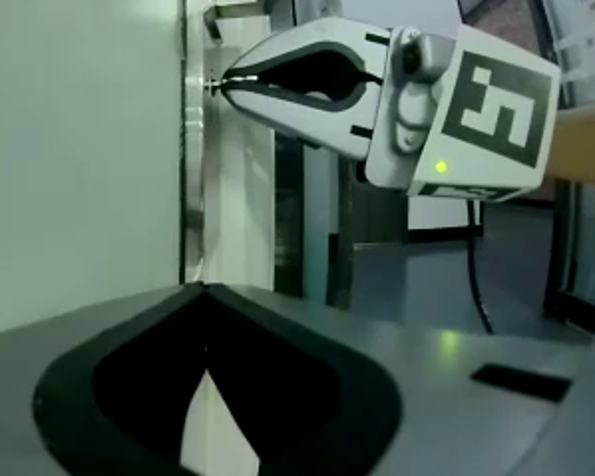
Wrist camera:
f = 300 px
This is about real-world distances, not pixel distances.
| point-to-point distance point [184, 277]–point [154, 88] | 11.7 centimetres |
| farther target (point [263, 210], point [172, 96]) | Point [263, 210] |
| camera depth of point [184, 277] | 18.5 centimetres |
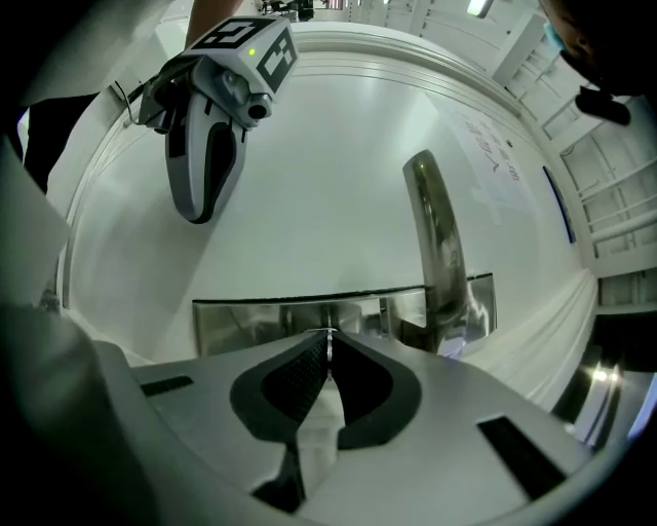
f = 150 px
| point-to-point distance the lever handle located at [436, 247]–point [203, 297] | 19.0 centimetres |
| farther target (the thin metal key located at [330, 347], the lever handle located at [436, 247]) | The thin metal key |
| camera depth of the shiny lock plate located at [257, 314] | 11.5 centimetres |
